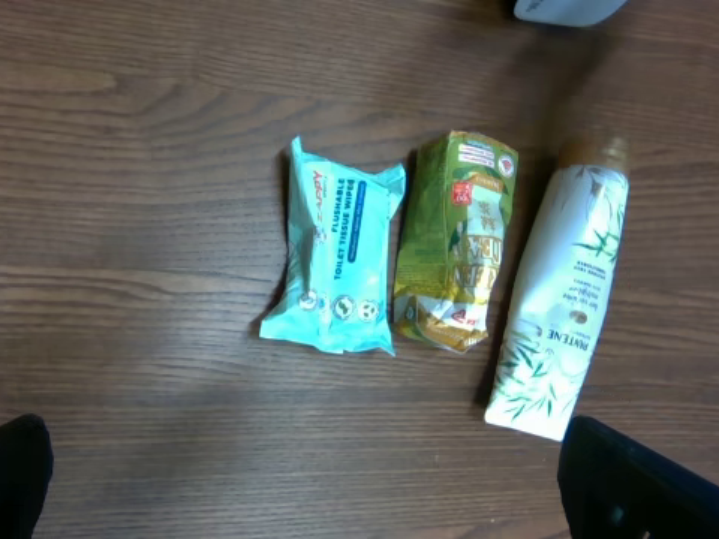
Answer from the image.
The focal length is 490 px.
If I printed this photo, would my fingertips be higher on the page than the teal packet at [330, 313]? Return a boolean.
False
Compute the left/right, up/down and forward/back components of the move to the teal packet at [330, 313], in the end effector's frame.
Right by 2.0 cm / down by 7.5 cm / forward by 17.3 cm
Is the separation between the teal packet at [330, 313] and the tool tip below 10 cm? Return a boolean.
False
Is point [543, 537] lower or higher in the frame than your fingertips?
Lower
